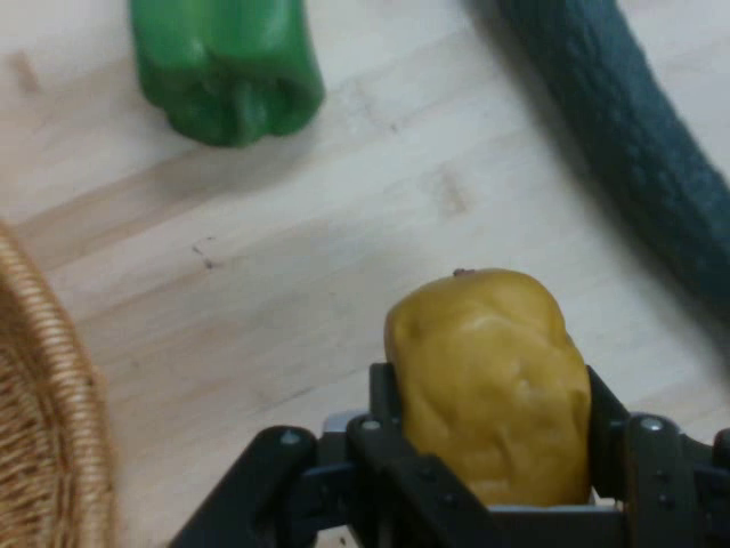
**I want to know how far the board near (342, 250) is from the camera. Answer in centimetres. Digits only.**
27.7

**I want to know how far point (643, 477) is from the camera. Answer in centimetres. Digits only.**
11.0

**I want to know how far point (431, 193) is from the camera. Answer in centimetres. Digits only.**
27.9

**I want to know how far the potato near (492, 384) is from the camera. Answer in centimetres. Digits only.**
15.3

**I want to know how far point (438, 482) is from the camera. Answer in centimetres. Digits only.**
10.7

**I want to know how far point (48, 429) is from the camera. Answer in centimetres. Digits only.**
26.3

